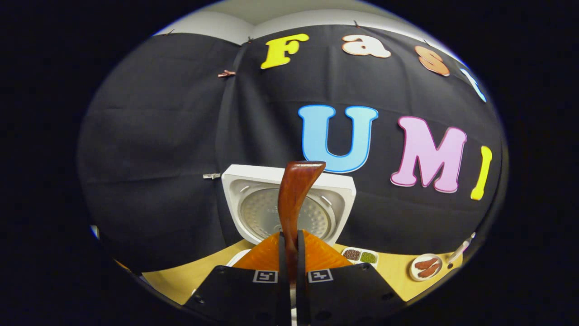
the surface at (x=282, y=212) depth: 110 mm
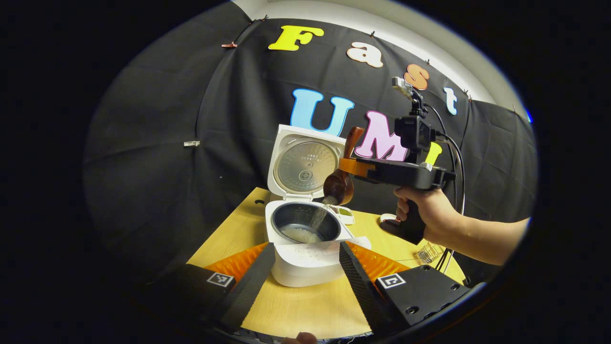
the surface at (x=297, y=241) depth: 322 mm
